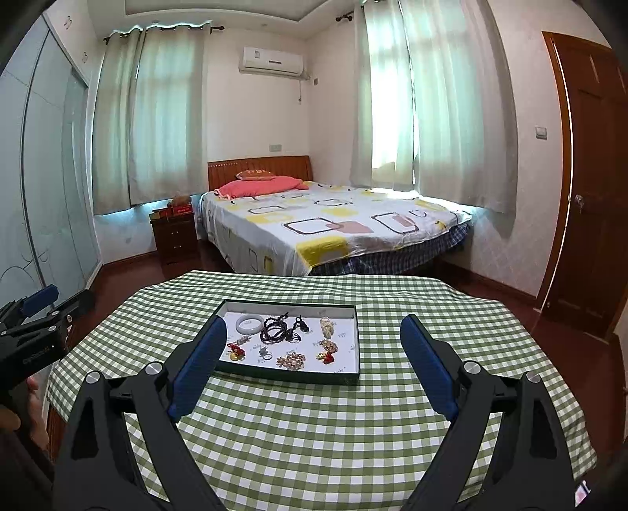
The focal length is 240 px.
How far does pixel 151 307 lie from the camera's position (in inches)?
23.11

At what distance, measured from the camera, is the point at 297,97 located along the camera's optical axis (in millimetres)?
2763

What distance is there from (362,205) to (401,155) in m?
0.710

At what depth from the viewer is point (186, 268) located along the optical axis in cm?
202.7

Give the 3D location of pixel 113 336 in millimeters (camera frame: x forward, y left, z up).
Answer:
(446, 531, -218)

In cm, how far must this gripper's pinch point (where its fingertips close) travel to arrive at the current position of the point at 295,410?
29.3

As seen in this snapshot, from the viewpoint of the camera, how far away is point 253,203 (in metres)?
1.816

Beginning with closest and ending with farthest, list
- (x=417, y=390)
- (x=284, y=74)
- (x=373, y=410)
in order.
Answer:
(x=373, y=410), (x=417, y=390), (x=284, y=74)

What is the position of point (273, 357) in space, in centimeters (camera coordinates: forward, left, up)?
(44.3, 8.1, -20.5)

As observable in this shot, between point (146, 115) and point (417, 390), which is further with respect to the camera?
point (146, 115)

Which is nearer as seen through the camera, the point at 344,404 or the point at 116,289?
the point at 344,404

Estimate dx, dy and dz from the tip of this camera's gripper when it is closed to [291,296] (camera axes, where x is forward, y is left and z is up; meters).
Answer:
(0.531, 0.065, -0.080)

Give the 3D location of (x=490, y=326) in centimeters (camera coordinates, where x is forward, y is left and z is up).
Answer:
(47.2, -44.6, -18.3)

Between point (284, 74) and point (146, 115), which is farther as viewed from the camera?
point (284, 74)

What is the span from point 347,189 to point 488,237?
55.93 inches

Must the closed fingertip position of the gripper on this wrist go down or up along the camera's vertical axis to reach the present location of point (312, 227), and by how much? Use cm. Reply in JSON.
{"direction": "up", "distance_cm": 15.1}

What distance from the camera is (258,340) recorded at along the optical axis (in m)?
0.491

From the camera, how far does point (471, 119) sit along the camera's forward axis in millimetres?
1246

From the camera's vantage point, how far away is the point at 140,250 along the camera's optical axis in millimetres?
2201

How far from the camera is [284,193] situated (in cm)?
234.2

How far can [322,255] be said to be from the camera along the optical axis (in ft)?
2.907

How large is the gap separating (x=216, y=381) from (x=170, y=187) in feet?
7.979

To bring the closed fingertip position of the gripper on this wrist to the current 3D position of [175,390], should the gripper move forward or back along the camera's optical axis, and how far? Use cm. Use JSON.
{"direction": "back", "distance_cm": 6.5}

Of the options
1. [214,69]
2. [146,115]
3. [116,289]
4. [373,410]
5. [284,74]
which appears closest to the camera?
[373,410]

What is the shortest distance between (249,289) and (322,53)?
316.0 centimetres

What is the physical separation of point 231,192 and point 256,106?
1.252 meters

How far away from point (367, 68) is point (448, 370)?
8.403 feet
